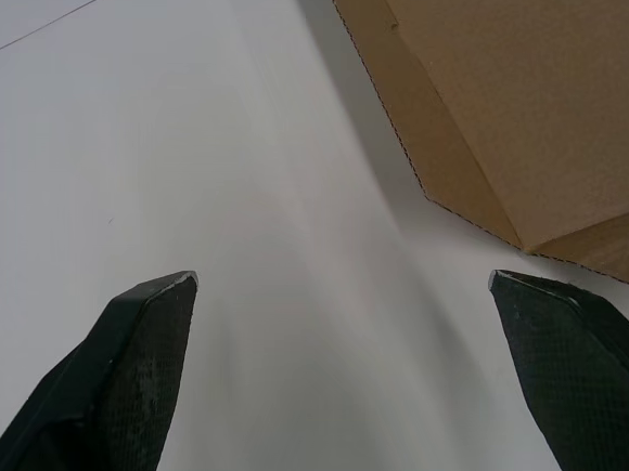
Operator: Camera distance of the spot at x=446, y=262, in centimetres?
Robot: Around 14.9 centimeters.
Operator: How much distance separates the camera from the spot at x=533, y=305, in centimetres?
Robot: The camera is 8.3 centimeters from the spot at x=533, y=305.
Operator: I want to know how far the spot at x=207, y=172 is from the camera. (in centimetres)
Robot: The spot at x=207, y=172 sits about 18.3 centimeters away.
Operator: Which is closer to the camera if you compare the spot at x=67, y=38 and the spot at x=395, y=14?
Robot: The spot at x=395, y=14 is the nearer one.
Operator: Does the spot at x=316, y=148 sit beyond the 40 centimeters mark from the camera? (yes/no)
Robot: no
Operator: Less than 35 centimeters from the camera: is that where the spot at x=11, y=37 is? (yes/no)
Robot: yes
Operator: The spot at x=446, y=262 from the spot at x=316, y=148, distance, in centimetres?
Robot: The distance is about 7.0 centimeters.
